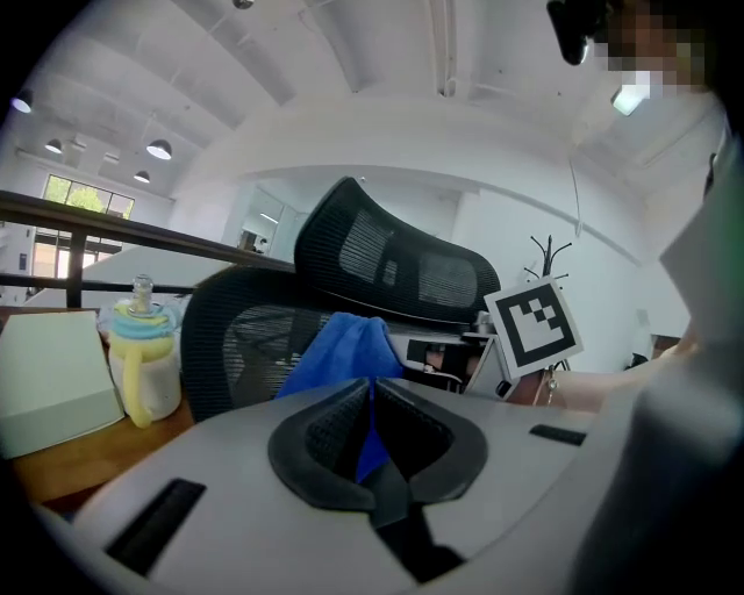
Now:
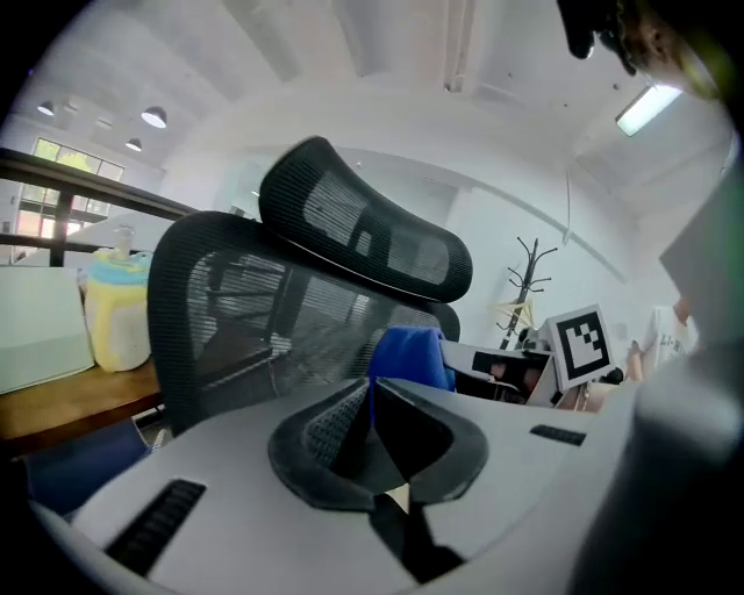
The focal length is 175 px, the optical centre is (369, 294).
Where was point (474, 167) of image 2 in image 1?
[478, 170]
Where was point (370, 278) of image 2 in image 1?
[403, 313]
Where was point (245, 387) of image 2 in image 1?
hidden
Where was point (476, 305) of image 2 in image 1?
hidden
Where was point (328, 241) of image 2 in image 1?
[363, 285]
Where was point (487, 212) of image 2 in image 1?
[497, 213]
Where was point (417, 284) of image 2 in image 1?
[448, 311]
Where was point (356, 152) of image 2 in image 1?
[359, 168]
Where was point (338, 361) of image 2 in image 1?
hidden
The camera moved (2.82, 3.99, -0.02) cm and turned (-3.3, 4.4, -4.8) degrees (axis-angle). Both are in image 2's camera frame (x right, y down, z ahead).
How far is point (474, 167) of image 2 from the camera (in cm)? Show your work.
In image 1: (478, 170)
Lens distortion: too large to triangulate
Estimated depth ≈ 122.2 cm
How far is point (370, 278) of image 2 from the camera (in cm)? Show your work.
In image 1: (403, 313)
Lens distortion: small
Without the rotation = (403, 313) rotated by (3.3, -4.4, 4.8) degrees = (388, 305)
Disparity in y = 305 - 278 = 27 px
Pixels from centre = 305 - 294 = 11 px
Depth = (focal length * move down - pixels from centre * move ahead) / disparity = (175 * 3.99 - 11 * (-0.02)) / 27 = (698.25 - (-0.22)) / 27 = 698.47 / 27 = 25.9 cm
